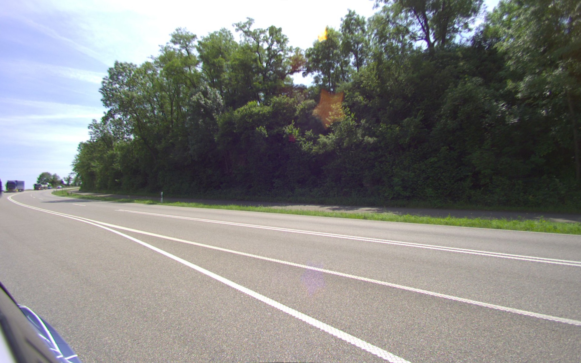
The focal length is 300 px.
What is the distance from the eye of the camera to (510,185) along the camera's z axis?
15854mm

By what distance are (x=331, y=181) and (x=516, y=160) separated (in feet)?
37.8

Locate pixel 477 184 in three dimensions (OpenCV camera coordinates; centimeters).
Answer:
(1156, 27, 1828)

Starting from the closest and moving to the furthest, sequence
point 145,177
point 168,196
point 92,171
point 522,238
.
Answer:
point 522,238, point 168,196, point 145,177, point 92,171

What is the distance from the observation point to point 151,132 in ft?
143

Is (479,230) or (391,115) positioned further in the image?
(391,115)

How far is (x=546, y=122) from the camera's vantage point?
16.6 meters

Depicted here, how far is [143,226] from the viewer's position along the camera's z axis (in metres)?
11.5

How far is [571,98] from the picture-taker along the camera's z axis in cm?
1450

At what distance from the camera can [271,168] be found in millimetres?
27532

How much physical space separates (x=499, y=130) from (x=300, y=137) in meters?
14.2

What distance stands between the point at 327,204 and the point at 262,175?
26.2 ft

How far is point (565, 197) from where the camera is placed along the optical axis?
583 inches

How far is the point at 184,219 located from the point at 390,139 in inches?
539

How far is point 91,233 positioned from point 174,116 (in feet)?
136

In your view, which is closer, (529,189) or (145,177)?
(529,189)

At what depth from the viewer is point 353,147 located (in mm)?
22167

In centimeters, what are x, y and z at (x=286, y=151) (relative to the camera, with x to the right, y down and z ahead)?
(1, -238, 2569)

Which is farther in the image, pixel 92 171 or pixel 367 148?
pixel 92 171

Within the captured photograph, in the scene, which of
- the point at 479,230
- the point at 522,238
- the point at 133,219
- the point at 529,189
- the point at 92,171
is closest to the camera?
the point at 522,238

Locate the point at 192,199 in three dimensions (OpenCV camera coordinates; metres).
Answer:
(-10.95, 2.16, 35.17)

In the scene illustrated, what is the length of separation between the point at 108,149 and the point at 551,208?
228 feet

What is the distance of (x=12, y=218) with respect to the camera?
15.8 meters
